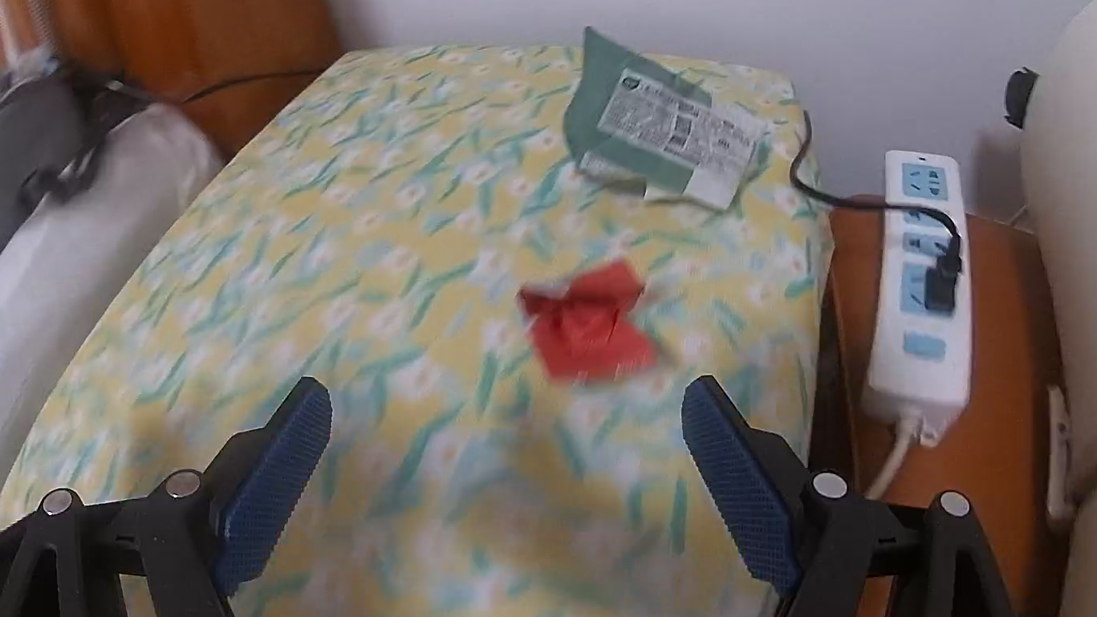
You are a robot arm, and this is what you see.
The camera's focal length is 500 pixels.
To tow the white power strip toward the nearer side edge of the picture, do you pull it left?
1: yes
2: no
2: no
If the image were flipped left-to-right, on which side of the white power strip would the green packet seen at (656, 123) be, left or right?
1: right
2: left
1: right
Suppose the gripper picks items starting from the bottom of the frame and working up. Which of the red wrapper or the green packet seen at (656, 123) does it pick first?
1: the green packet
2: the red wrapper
2: the red wrapper
